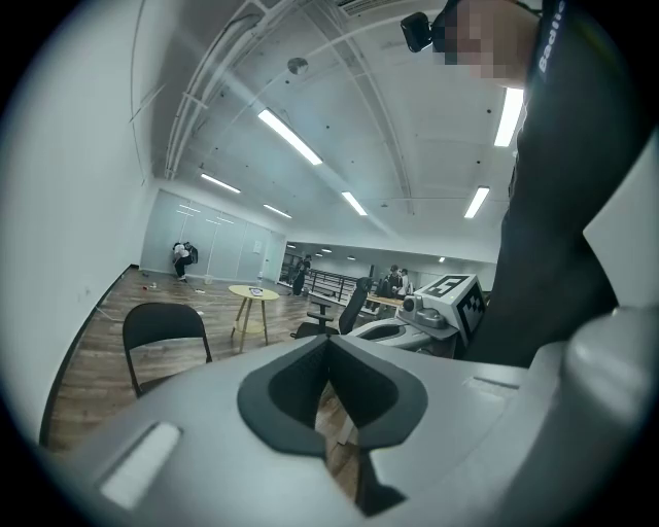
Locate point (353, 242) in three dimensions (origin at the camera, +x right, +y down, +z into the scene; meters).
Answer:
(0.819, -0.588, 5.043)

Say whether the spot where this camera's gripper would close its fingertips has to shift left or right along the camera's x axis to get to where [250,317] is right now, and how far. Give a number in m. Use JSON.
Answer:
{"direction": "left", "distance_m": 1.392}

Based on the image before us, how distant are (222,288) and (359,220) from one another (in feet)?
15.04

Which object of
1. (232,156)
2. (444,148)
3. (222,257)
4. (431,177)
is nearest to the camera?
(444,148)

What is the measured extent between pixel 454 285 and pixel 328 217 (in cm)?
547.3

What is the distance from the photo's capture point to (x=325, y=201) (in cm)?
514.0

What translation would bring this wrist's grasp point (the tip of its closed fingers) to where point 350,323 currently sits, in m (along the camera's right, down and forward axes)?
(0.201, 0.552, 1.305)

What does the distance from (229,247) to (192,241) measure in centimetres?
117.8

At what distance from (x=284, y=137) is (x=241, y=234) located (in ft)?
13.29

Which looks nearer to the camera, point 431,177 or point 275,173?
point 431,177

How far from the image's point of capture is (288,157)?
3267 mm

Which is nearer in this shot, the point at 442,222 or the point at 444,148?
the point at 444,148

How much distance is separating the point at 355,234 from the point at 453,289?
16.390ft

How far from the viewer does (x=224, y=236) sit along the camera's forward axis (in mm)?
4472

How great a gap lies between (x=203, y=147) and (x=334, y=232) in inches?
183.74

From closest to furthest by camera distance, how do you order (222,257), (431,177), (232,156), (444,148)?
(444,148)
(431,177)
(232,156)
(222,257)

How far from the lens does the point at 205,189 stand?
3.77 m

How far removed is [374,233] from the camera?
482.4cm

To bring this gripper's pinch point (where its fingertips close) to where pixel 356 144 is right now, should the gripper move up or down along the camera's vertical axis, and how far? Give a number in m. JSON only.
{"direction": "up", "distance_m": 2.218}

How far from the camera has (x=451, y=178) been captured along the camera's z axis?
2432 millimetres

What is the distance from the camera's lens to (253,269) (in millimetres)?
5378

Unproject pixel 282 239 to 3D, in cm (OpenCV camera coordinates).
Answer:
(-184.7, -84.5, 609.5)

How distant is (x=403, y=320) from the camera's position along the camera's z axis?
22.1cm

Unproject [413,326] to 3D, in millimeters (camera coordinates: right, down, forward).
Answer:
(121, 95, 197)

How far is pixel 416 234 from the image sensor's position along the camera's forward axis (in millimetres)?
4294

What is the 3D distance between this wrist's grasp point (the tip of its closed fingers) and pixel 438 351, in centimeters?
15.7

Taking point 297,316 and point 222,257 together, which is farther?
point 222,257
